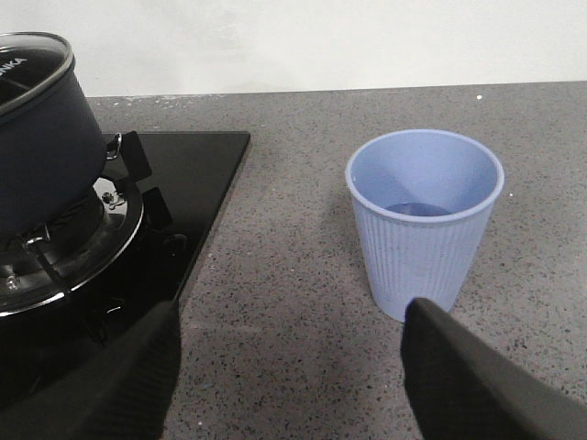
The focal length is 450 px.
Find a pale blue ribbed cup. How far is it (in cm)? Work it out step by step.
Location: (425, 187)
Edge pixels: (414, 129), (453, 304)
Size in the image = √((453 − 414)² + (304 − 129)²) = 179 px
True size ≈ 11.3 cm
Depth = focal length × true size / size in the image = 450 × 11.3 / 179 = 28.4 cm
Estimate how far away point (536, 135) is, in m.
0.428
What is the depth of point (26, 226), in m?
0.300
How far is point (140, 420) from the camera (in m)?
0.087
